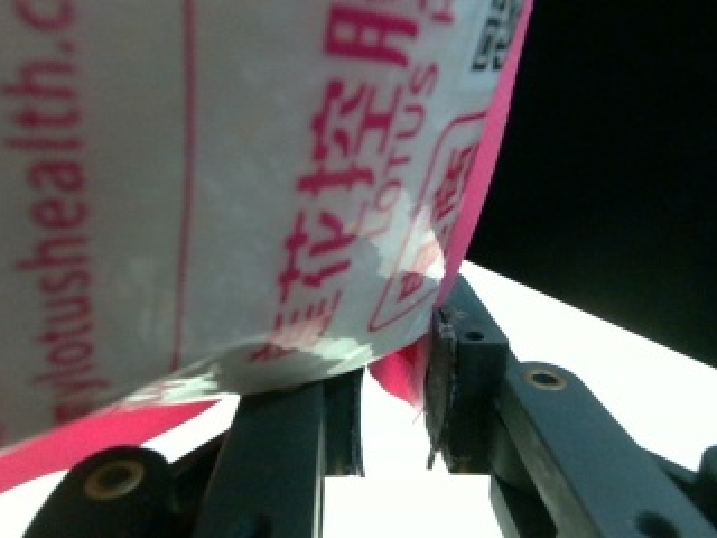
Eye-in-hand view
Which one is more in the foreground, the spot at [494, 431] or the bag located at [149, 191]? -> the bag located at [149, 191]
Identify whichever of the spot at [471, 348] and the spot at [182, 54] lies farther from the camera. -> the spot at [471, 348]
closer to camera: the spot at [54, 193] or the spot at [650, 411]? -> the spot at [54, 193]
What's the distance to the spot at [281, 494] from the camera position? -> 51 mm
is the camera less than 20 mm away from the spot at [90, 108]
(Y/N) -> N
